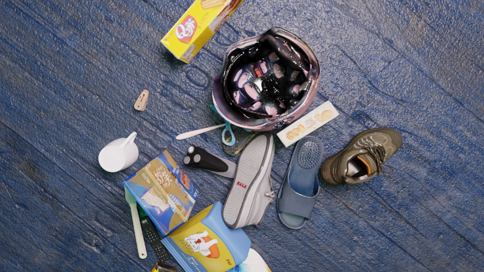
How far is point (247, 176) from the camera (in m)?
0.87
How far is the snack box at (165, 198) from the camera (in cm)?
85.8
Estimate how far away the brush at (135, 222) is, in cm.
96.4
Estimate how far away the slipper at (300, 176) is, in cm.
91.4
